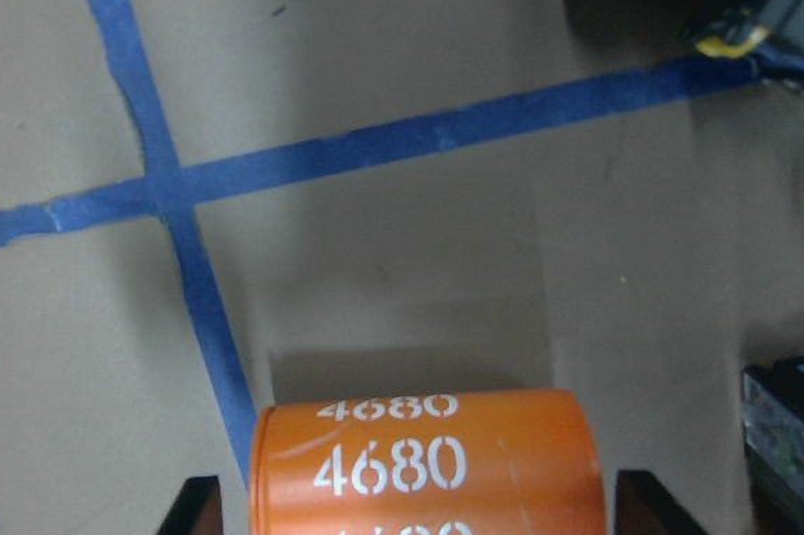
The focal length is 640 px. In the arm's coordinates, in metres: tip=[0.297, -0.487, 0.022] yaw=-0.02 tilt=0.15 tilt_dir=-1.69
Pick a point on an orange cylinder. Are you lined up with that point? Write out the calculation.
Orange cylinder: pixel (468, 489)
Spot straight below the gripper: (412, 487)
Gap right in the picture ≈ 0.012 m
Gap up in the picture ≈ 0.009 m
Picture right, in the arm's axes = (cos(yaw), sin(yaw)) = (cos(-0.02), sin(-0.02)) = (1.000, -0.020)
Picture up, in the arm's axes = (-sin(yaw), cos(yaw)) = (0.020, 1.000)
Move = gap right × picture right + gap up × picture up = 0.012 × (1.000, -0.020) + 0.009 × (0.020, 1.000) = (0.012, 0.009) m
Goal = tip + move = (0.297, -0.487) + (0.012, 0.009) = (0.309, -0.478) m
Length of the move = √(0.012² + 0.009²) = 0.015 m
Lined up (within 0.02 m)? 0.015 < 0.02, so yes
